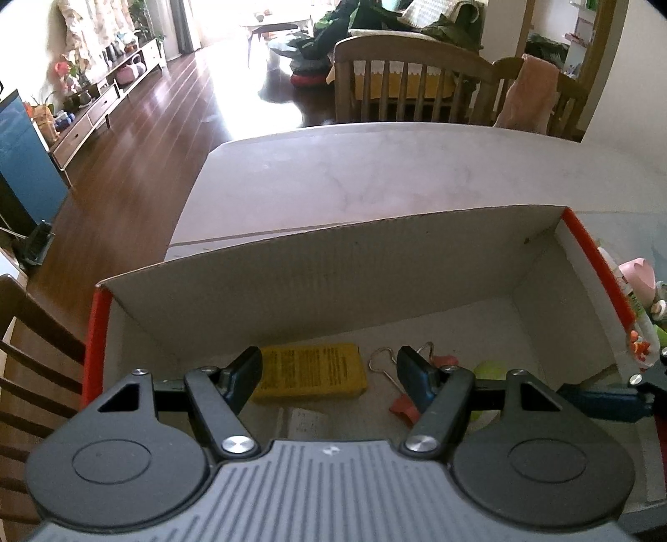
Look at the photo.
[request] camera distance: point 437,410 less than point 535,130?
[reply] yes
[request] Please tell me the depth of point 129,259 as seen from the camera.
[reply] It's roughly 119.0 centimetres from the lens.
[request] Which of point 448,26 and point 155,79 is at the greater distance from the camera?
[reply] It's point 155,79.
[request] Depth to point 304,385, please.
[reply] 17.4 centimetres, roughly.
[request] What distance is point 280,18 from the camera at?
[reply] About 210.7 centimetres from the camera.
